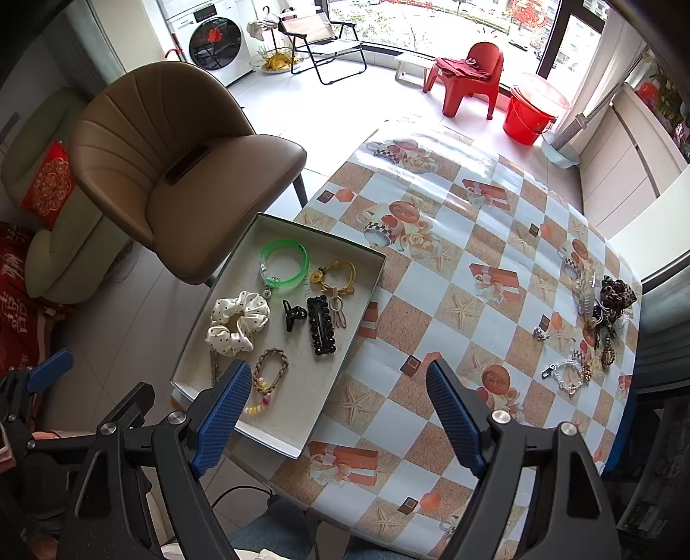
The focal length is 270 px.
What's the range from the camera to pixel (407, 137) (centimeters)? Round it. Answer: approximately 47 centimetres
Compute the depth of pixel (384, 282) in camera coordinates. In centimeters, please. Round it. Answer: approximately 38 centimetres
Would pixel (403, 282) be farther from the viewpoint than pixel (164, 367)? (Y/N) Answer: N
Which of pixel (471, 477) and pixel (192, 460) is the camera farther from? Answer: pixel (471, 477)
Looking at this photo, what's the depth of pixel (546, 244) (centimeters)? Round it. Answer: approximately 38 centimetres
